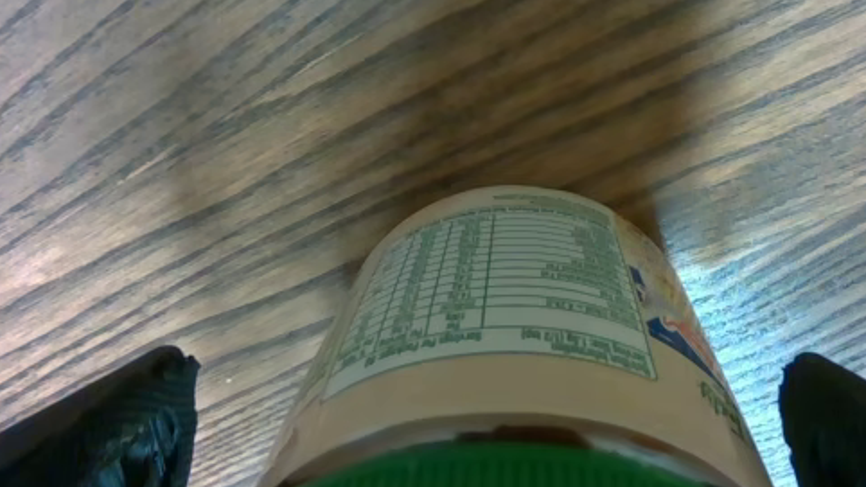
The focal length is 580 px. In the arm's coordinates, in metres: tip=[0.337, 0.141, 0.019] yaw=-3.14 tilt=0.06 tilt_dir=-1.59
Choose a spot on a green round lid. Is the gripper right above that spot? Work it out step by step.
Green round lid: at (442, 466)
Going straight down, the gripper lands at: (503, 291)
Offset right in the picture ~ -0.006 m
Offset up in the picture ~ 0.019 m, after correcting for the viewing angle (in raw pixels, the point is below the landing spot)
Picture right, in the arm's axes = (cos(yaw), sin(yaw)) = (cos(-3.14), sin(-3.14)) = (-1.000, -0.002)
Picture up, in the arm's axes = (-sin(yaw), cos(yaw)) = (0.002, -1.000)
Move = offset right * picture right + offset up * picture up = -0.006 * (-1.000, -0.002) + 0.019 * (0.002, -1.000) = (0.006, -0.019) m
New position = tip + move = (0.337, 0.141) + (0.006, -0.019) = (0.343, 0.122) m
Length of the move = sqrt(0.006**2 + (-0.019)**2) = 0.01992 m
Lined up (within 0.02 m)? 0.01992 < 0.02, so yes
